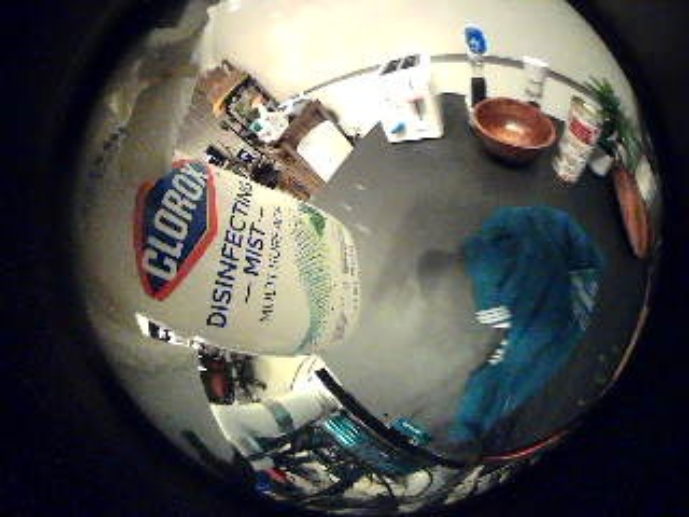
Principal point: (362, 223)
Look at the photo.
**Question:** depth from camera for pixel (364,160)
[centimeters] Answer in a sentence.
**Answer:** In this image, the depth of pixel (364,160) is roughly 48.5 cm.

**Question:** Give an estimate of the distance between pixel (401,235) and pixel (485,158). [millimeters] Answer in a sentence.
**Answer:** A straight line from pixel (401,235) to pixel (485,158) would be 268 mm long.

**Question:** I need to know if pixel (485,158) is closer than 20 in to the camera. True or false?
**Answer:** true

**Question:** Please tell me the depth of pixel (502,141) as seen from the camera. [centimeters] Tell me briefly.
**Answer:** In camera coordinates, pixel (502,141) has a depth of 21.3 cm.

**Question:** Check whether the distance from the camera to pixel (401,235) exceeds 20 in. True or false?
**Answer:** false

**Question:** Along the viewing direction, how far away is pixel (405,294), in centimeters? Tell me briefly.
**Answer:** Pixel (405,294) lies at roughly 27.0 cm from the camera.

